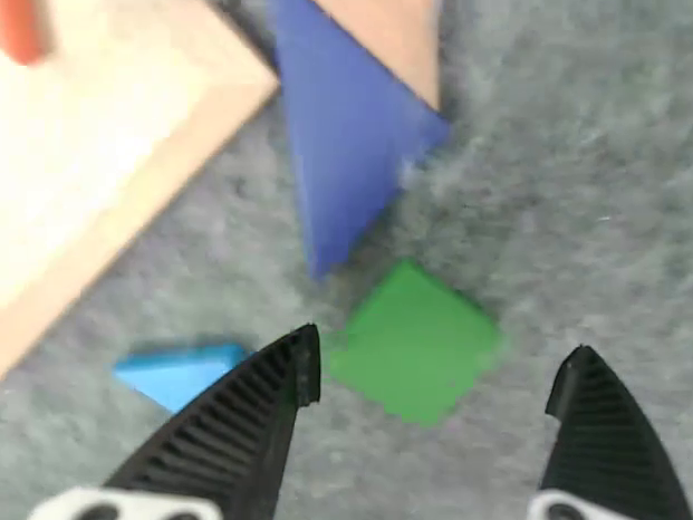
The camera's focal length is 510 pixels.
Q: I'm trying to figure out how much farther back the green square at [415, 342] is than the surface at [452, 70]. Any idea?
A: 2.6 cm more distance.
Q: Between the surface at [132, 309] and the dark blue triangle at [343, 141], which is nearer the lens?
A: I'd say the dark blue triangle at [343, 141].
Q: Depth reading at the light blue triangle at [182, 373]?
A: 14.2 cm, roughly.
